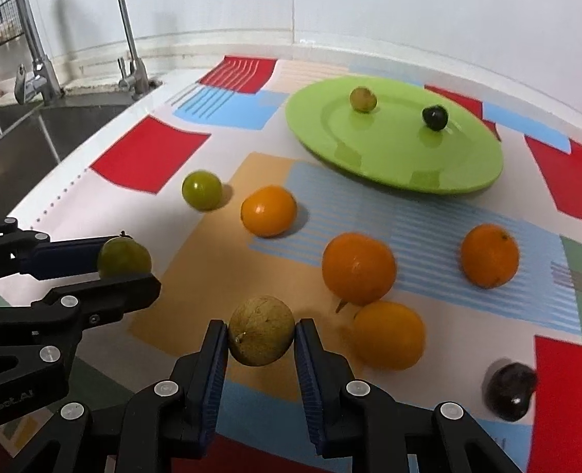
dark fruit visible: Yes.
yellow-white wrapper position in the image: No yellow-white wrapper in view.
